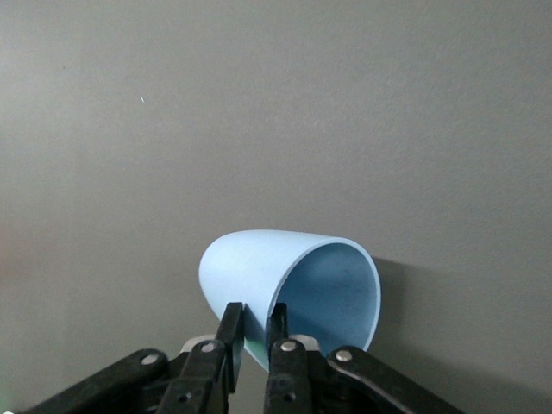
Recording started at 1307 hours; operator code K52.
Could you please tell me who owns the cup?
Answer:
Can't tell from the photo
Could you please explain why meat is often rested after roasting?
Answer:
Resting helps the meat hold on to its juices when it is sliced.
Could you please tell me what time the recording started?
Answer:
1307 hours
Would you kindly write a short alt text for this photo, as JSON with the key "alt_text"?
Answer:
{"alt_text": "A light blue cup lying on its side on a plain grey surface, with black gripper fingers at its near side."}
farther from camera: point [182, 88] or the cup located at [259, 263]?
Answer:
Point [182, 88].
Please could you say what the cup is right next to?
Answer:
The black gripper fingers
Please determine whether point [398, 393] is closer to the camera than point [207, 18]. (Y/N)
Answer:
Y.
